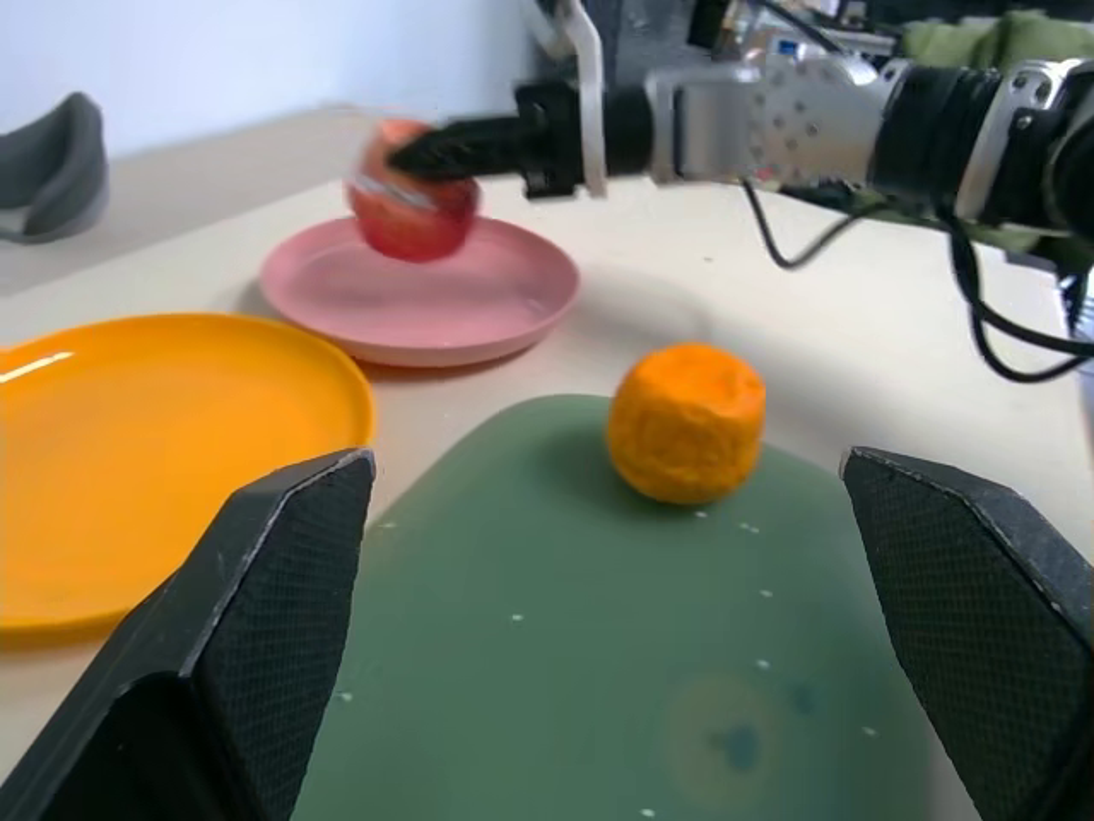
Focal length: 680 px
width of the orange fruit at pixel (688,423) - 6.2 centimeters
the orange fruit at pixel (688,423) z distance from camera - 25.8 centimeters
